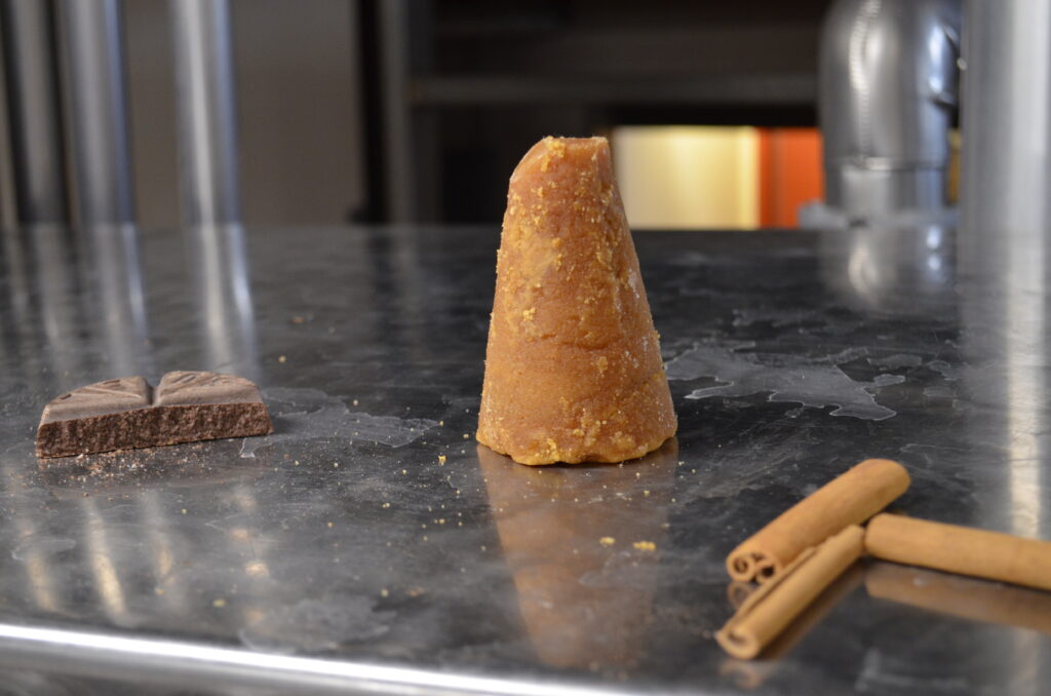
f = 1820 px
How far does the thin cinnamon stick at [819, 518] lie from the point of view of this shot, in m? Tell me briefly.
The distance from the camera to the thin cinnamon stick at [819, 518] is 0.463 m.

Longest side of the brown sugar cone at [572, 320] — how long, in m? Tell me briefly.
The overall length of the brown sugar cone at [572, 320] works out to 0.094 m.

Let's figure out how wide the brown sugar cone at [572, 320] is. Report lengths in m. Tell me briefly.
The span of the brown sugar cone at [572, 320] from edge to edge is 0.047 m.

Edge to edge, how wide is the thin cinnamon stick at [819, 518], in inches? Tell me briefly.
Side to side, the width of the thin cinnamon stick at [819, 518] is about 0.4 in.

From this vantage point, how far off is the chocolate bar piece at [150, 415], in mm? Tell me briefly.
The chocolate bar piece at [150, 415] is at a depth of 556 mm.

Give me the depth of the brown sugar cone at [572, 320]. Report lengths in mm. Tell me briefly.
The range from the camera to the brown sugar cone at [572, 320] is 527 mm.

